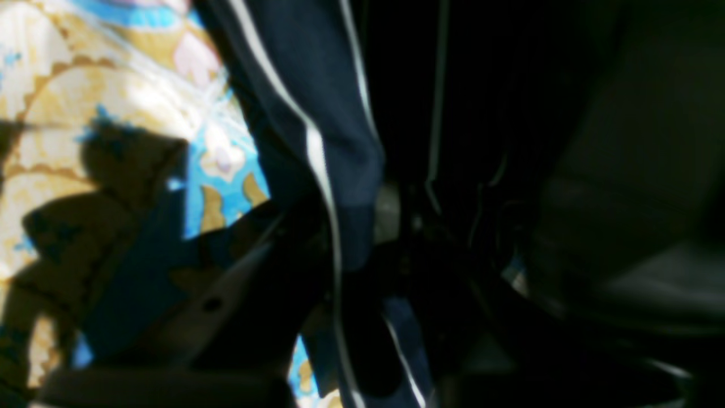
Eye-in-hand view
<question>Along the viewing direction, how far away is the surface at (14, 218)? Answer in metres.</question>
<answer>0.075 metres</answer>
